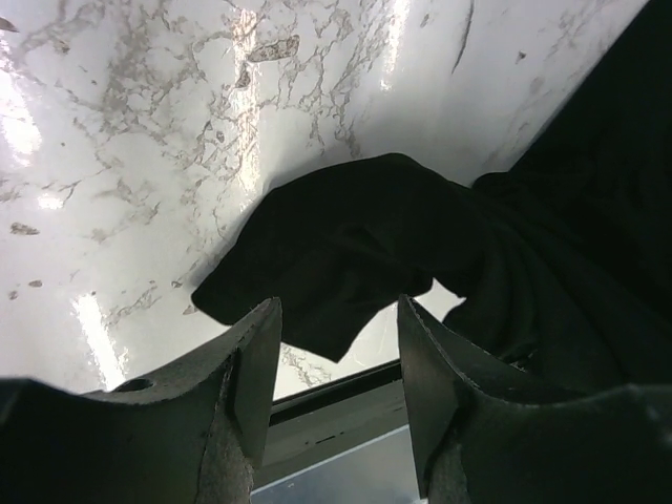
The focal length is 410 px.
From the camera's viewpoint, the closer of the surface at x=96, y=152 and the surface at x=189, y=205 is the surface at x=96, y=152.
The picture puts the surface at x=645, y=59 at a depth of 29cm.
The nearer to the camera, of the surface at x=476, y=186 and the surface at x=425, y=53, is the surface at x=425, y=53.
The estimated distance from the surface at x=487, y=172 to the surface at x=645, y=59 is 13cm.
